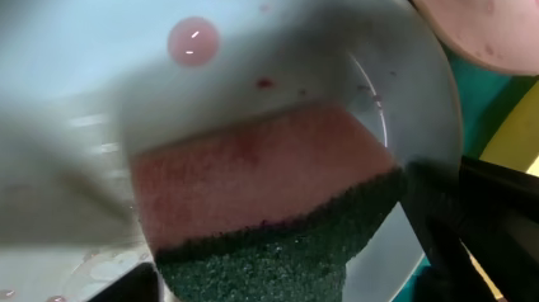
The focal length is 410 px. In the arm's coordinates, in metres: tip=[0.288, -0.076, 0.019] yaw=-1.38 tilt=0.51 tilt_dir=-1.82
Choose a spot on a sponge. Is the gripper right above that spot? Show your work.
Sponge: pixel (268, 196)
Where the gripper would land: (281, 284)
Offset right in the image: about -0.001 m
Offset up in the image: about 0.026 m
Image right, in the arm's axes = (cos(yaw), sin(yaw)) = (cos(-1.38), sin(-1.38)) = (0.190, -0.982)
Image up, in the arm's axes = (-sin(yaw), cos(yaw)) = (0.982, 0.190)
Move = offset right * image right + offset up * image up = -0.001 * (0.190, -0.982) + 0.026 * (0.982, 0.190) = (0.025, 0.006) m
Goal = tip + move = (0.288, -0.076) + (0.025, 0.006) = (0.313, -0.070) m
Length of the move = sqrt(0.025^2 + 0.006^2) = 0.026 m
Lined up (within 0.02 m)? 0.026 >= 0.02, so no
